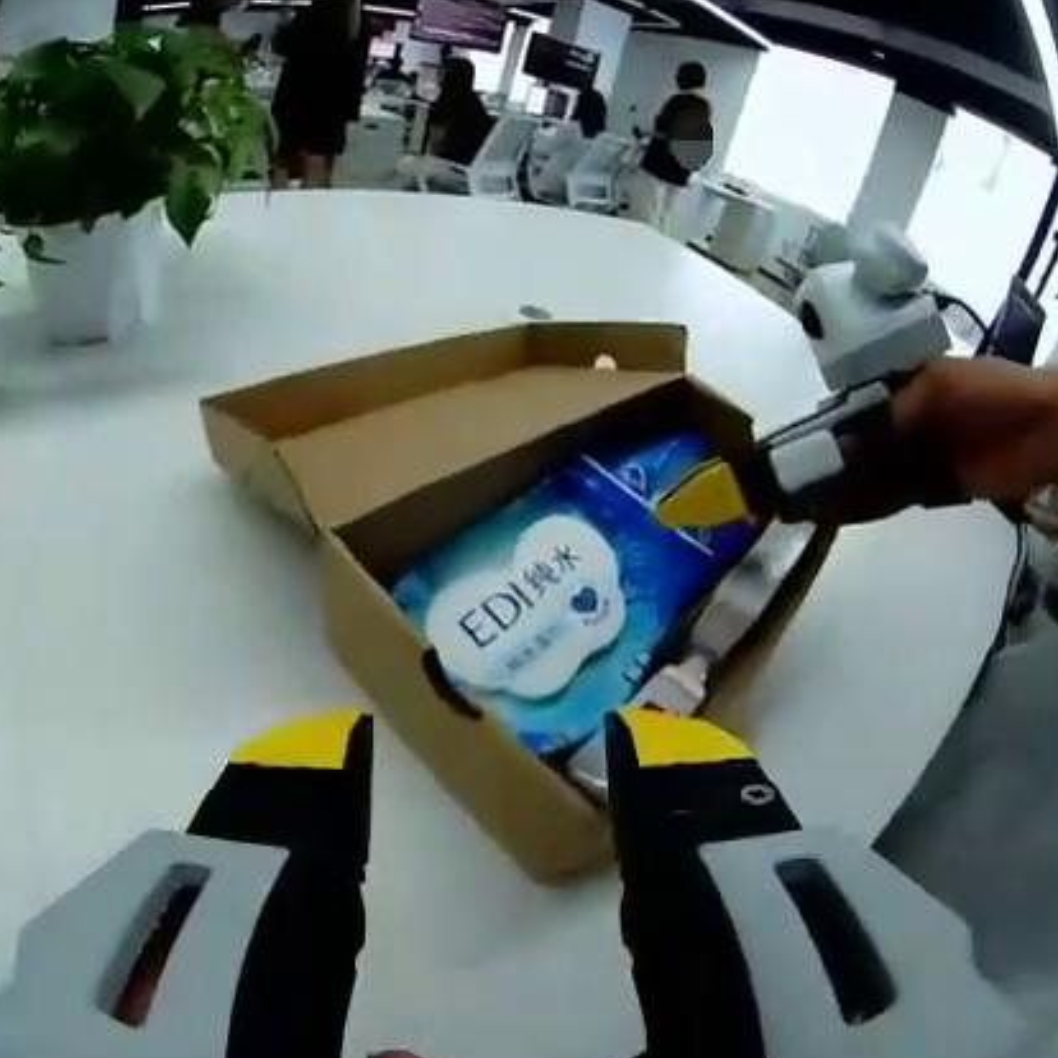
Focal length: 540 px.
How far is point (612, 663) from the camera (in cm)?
25.2
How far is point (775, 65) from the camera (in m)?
3.910
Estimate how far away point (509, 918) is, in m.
0.172
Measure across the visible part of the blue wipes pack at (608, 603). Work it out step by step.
Physical span: about 11.7 cm
Endpoints: (528, 490), (653, 668)
Span in pixels = sqrt((653 - 528)^2 + (668 - 490)^2) = 218 px
